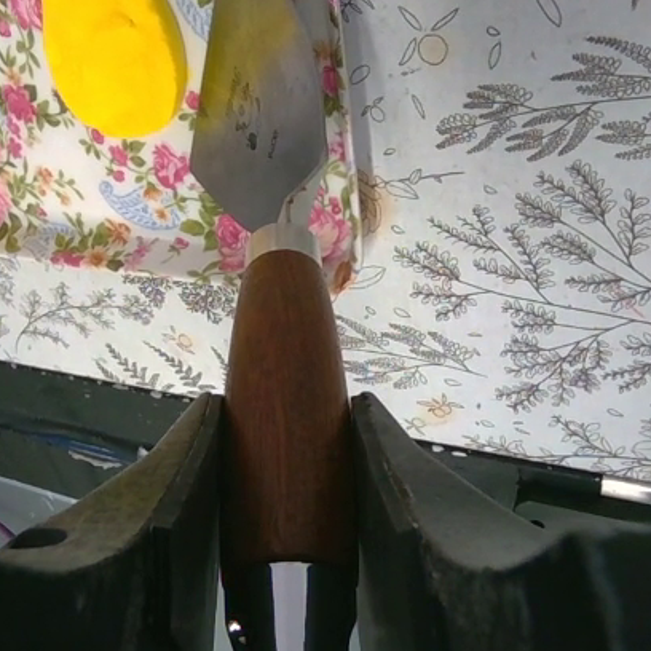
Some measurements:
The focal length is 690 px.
Does moving the brown wooden handle rightward, as the camera sees it, eat into the gap between it and the round yellow dumpling wrapper?
No.
If this photo were rotated 180 degrees, which side of the round yellow dumpling wrapper would the brown wooden handle be on: left or right?
Left.
A robot must reject the incorrect claim about distance to the camera. Which does it reject: the metal scraper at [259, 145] is nearer or the brown wooden handle is nearer?
The metal scraper is nearer.
In a depth image where larger numbers mean farther from the camera, which would have the larger value, the brown wooden handle or the round yellow dumpling wrapper?
The round yellow dumpling wrapper.
